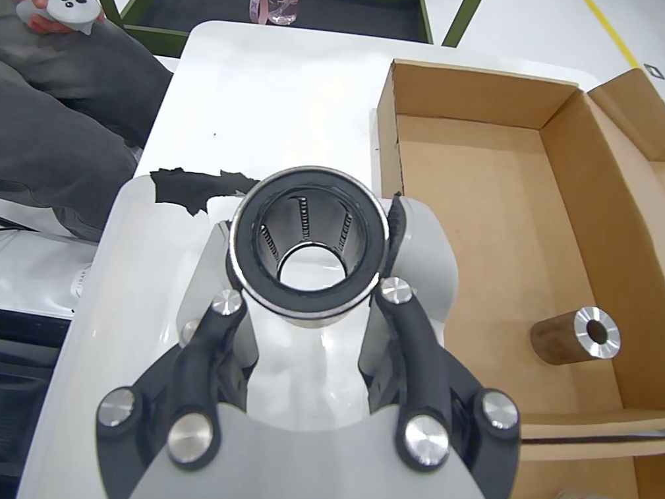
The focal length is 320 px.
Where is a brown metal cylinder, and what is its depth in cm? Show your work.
Pixel: (580, 335)
Edges: (572, 311), (577, 362)
Apparent span = √((577 − 572)² + (362 − 311)²) = 51 px
True span ≈ 3.8 cm
Distance = focal length × true span / apparent span = 320 × 3.8 / 51 = 23.8 cm
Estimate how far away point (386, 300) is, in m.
0.087
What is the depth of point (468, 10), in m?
0.517
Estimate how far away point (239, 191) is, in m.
0.200
